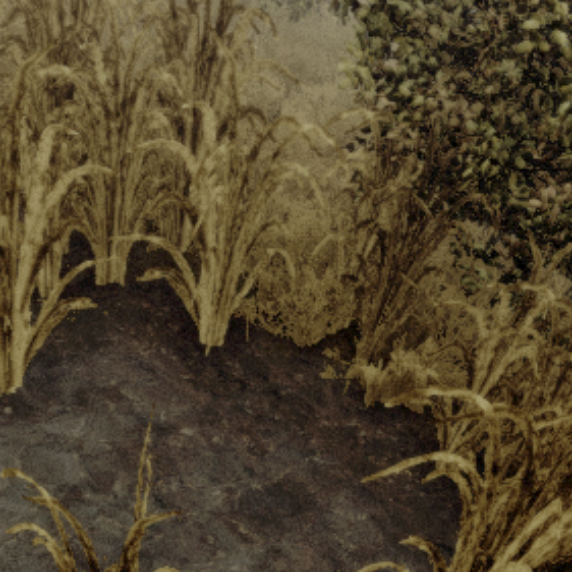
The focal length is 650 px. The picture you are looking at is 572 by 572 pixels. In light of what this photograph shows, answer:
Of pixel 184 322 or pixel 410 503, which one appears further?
pixel 184 322

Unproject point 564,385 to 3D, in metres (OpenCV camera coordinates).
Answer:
(1.37, 0.49, 2.98)

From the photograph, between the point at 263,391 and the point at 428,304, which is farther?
the point at 428,304

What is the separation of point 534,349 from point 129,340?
2.37 m

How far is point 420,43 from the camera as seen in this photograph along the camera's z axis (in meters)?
4.05

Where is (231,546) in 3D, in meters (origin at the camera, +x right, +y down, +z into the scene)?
(-0.25, 1.22, 2.96)

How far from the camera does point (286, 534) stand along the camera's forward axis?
307 centimetres

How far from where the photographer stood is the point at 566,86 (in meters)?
2.69

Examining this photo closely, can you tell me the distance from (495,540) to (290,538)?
134cm

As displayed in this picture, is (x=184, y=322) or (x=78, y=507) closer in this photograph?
(x=78, y=507)

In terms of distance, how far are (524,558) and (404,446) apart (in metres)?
1.73

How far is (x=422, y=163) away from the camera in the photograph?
416cm

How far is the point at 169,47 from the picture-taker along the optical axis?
4.36m

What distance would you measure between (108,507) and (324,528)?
39.9 inches

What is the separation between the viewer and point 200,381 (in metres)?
3.87

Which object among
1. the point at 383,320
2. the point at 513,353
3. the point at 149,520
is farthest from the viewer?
the point at 383,320

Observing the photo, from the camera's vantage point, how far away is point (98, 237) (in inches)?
167

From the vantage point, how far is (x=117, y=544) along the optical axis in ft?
9.44

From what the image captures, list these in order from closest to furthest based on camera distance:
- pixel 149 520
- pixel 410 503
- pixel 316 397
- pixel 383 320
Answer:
pixel 149 520, pixel 410 503, pixel 316 397, pixel 383 320

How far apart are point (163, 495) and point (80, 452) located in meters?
0.47

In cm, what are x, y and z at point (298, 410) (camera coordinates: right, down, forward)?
(8, 75, 382)

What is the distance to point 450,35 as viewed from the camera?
400 centimetres

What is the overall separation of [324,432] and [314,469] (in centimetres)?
30
